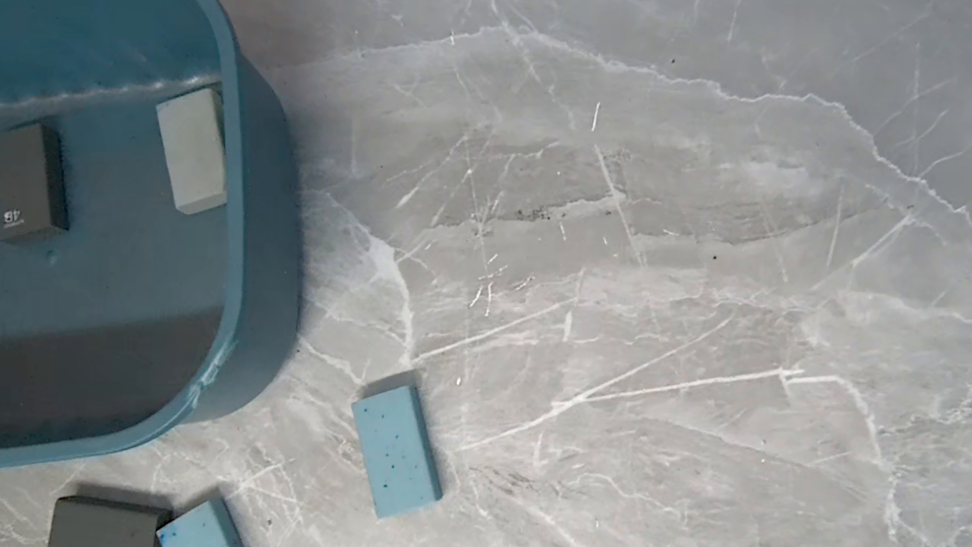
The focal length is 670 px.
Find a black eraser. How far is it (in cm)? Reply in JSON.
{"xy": [26, 155], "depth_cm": 28.4}
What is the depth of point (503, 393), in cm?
27.1
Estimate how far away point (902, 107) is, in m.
0.27
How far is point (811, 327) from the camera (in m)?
0.27
